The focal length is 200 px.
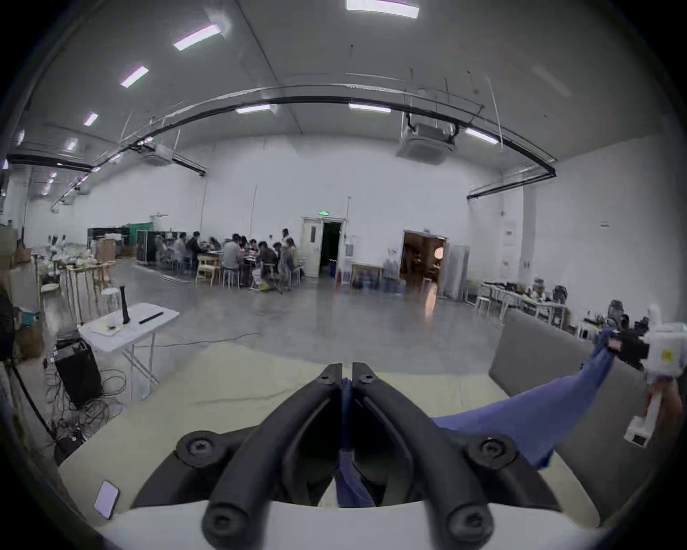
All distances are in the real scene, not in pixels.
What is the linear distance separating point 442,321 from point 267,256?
4.166m

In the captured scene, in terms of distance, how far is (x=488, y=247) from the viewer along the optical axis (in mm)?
6612

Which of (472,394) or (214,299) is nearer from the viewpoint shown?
(472,394)

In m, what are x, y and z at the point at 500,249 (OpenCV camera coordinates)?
(6.153, -1.036, 6.481)

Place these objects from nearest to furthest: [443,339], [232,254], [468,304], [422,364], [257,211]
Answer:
[422,364] → [443,339] → [232,254] → [468,304] → [257,211]

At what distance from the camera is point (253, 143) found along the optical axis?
20.901ft

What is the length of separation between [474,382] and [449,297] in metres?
5.823

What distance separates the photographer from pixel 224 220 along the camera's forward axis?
681.3cm

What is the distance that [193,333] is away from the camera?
81.66 inches

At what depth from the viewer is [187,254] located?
176.67 inches

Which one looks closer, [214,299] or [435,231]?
[214,299]

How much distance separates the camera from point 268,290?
4.733 m

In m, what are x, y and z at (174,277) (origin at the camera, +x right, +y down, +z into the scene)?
(-4.795, 0.047, 4.478)

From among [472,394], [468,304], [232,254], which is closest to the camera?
[472,394]

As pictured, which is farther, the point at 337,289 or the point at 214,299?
the point at 337,289

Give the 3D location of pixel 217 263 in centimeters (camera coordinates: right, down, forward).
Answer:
(-315.3, -30.6, 444.1)

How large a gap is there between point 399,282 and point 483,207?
4.686 meters

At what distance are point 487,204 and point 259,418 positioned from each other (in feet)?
29.250

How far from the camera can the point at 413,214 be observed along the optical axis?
6.622 meters

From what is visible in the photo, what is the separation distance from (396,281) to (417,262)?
6.636ft

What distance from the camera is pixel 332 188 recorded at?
21.639ft

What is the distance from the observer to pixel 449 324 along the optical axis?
3.802m

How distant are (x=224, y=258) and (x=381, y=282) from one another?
4.448 meters
